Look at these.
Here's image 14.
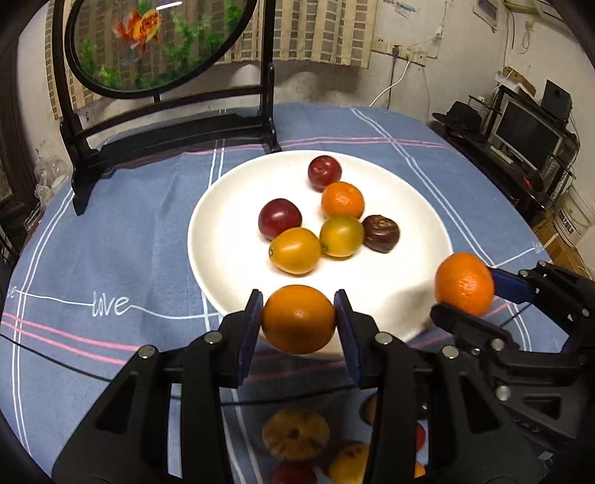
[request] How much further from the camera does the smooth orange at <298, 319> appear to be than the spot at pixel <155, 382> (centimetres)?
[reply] 4.9
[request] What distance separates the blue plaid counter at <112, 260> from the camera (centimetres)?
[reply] 18.5
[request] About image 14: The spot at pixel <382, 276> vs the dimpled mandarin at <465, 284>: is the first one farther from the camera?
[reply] Yes.
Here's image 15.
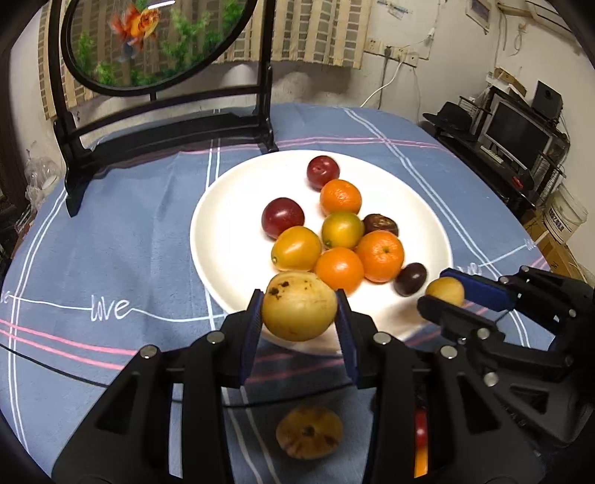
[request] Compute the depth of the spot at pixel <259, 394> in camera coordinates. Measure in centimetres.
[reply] 13.0
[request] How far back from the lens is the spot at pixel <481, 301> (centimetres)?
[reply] 11.0
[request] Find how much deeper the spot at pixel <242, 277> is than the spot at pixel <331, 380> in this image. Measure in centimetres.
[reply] 4.6
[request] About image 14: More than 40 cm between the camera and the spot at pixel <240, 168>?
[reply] No.
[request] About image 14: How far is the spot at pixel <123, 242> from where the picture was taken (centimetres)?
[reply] 20.4
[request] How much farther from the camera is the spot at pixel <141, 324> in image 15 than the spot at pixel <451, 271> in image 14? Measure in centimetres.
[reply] 2.8
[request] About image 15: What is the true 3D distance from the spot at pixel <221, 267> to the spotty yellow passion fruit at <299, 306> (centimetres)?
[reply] 10.7
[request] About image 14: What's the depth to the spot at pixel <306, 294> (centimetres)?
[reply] 11.0
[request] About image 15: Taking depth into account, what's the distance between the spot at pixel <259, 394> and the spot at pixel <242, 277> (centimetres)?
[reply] 9.5
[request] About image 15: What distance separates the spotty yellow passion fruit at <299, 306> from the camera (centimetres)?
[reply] 9.4
